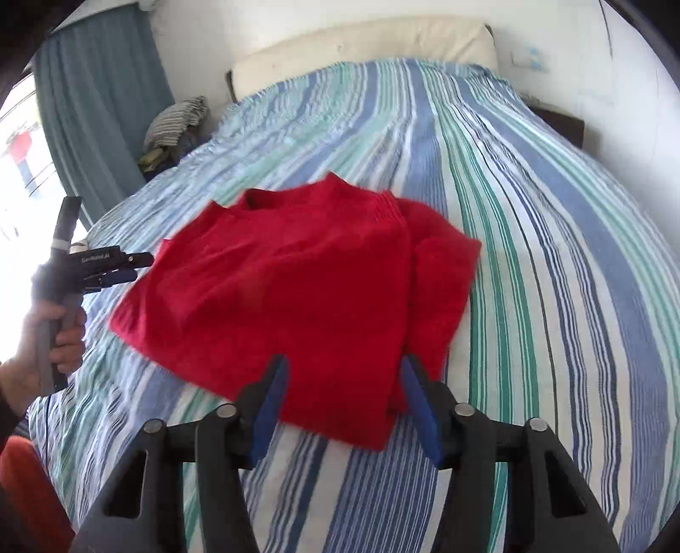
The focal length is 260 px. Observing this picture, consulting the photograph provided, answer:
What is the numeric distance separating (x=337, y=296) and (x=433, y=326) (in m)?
0.069

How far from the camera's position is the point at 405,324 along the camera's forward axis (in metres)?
0.164

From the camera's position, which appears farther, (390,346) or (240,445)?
(390,346)

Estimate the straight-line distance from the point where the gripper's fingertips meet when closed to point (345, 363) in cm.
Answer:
3.0

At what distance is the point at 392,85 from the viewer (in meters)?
0.827

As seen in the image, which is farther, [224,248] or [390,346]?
[224,248]

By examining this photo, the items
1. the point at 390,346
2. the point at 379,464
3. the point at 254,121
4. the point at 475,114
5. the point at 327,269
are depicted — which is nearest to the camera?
the point at 379,464

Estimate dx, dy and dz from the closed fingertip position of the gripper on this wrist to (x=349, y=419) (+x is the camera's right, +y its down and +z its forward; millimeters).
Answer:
(4, 35, 8)

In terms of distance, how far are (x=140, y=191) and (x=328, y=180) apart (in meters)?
1.210

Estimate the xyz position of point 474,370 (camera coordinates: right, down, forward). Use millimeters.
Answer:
(85, 49, 148)

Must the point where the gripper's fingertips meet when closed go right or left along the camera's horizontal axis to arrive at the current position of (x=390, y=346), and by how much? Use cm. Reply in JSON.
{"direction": "right", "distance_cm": 2.9}

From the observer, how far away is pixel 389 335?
164 millimetres

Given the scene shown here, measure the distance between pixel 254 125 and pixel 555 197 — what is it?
129.0cm

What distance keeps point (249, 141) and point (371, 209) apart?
0.849 m

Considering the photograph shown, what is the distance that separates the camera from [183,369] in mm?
180

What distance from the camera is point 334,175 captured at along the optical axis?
0.942 ft

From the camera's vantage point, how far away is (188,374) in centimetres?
17.8

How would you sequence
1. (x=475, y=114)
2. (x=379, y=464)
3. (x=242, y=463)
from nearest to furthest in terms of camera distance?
(x=242, y=463)
(x=379, y=464)
(x=475, y=114)

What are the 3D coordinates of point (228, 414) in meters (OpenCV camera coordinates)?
(-0.036, 0.038, 0.071)

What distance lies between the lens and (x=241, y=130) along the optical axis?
1092 mm

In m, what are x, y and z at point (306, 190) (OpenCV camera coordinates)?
(-0.045, -0.131, 0.315)

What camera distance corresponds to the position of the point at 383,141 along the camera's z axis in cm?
46.2

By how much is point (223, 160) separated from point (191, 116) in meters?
1.452

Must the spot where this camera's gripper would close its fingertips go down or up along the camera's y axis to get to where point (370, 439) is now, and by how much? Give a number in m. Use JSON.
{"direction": "down", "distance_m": 0.045}

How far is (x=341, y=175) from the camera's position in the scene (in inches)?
14.28

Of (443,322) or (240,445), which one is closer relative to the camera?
(240,445)

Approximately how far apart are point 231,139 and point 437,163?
1098mm
